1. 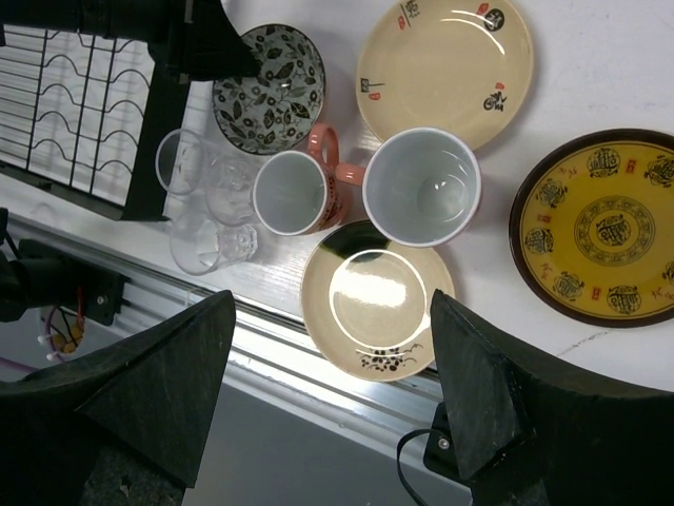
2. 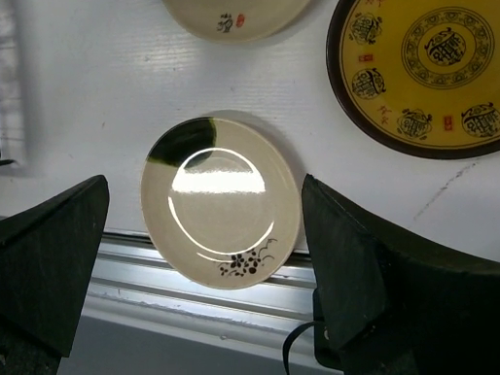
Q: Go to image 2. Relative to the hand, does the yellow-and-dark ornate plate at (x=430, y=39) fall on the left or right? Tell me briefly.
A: Right.
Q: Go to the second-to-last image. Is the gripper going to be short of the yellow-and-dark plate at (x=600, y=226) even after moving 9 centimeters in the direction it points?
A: Yes.
